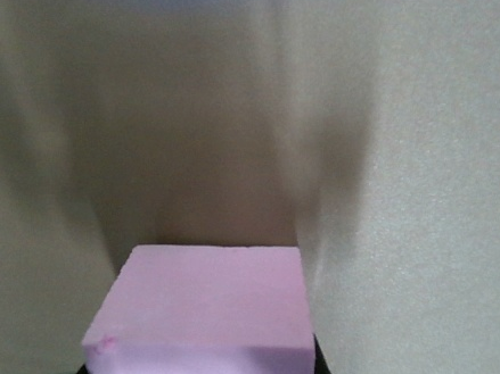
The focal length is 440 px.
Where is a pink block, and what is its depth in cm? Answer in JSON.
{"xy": [197, 342], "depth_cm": 11.6}
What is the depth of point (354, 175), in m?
0.151
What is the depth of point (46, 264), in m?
0.183
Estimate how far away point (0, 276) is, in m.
0.189
